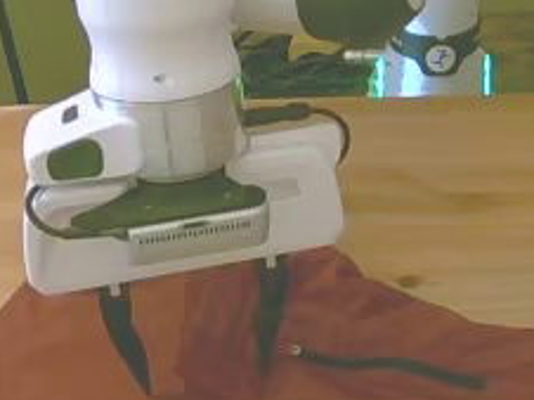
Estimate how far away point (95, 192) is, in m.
0.529
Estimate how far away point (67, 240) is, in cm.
54.8
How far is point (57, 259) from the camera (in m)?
0.552
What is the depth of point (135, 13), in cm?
47.6
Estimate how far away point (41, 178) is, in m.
0.513
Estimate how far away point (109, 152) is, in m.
0.512
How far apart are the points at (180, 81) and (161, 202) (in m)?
0.091
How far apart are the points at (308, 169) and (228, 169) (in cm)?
5.0
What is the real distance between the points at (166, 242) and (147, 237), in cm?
1.2
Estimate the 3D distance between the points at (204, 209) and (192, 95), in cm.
8.4
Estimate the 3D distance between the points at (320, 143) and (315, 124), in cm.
1.4
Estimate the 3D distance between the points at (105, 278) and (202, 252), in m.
0.062
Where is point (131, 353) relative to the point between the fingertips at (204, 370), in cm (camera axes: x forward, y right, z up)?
-3.2, -4.5, 1.8
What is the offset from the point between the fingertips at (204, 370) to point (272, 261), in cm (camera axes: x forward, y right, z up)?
-3.7, 4.8, 7.9
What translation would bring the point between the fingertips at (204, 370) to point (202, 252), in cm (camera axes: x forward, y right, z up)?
-6.1, 0.5, 8.7
